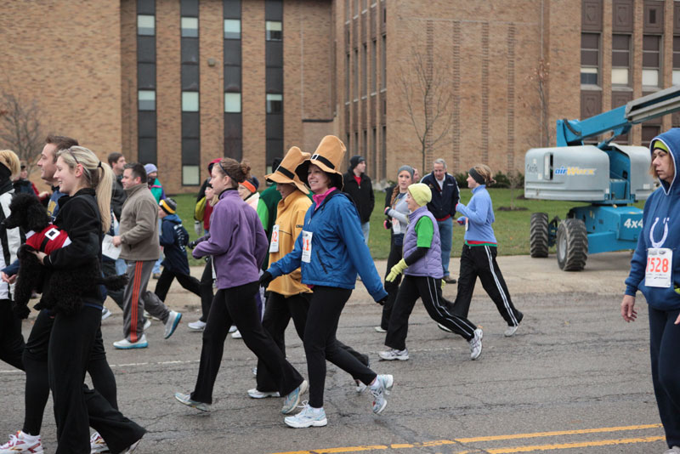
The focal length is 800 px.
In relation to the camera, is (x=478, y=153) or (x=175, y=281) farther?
(x=478, y=153)

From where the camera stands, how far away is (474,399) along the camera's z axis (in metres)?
6.50

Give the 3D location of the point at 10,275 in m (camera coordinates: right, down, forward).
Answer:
(-2.09, 0.30, 5.09)

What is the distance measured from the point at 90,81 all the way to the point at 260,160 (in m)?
11.2

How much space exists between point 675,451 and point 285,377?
274 cm

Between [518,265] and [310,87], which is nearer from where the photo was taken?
[518,265]

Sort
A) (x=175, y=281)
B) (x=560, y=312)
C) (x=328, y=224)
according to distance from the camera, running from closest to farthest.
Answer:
(x=328, y=224), (x=560, y=312), (x=175, y=281)

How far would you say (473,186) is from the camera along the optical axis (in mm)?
9219

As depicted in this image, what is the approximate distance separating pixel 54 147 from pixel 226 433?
230 centimetres

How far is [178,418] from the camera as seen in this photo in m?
5.94

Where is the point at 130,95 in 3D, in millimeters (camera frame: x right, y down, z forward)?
(-12327, -7726, 47188)

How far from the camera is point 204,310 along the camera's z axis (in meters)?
9.57

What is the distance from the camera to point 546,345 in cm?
868

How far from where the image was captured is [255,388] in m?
6.79

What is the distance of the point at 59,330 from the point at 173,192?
147 feet

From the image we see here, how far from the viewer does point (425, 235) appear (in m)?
7.66

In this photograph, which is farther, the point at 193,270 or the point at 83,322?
the point at 193,270

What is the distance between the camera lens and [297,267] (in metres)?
6.01

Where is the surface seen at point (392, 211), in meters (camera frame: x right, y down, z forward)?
(0.64, -0.19, 9.88)

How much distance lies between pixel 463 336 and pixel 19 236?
4381 millimetres

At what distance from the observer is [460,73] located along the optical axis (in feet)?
124

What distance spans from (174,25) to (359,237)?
44203 millimetres

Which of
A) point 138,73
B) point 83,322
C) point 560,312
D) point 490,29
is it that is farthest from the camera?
point 138,73
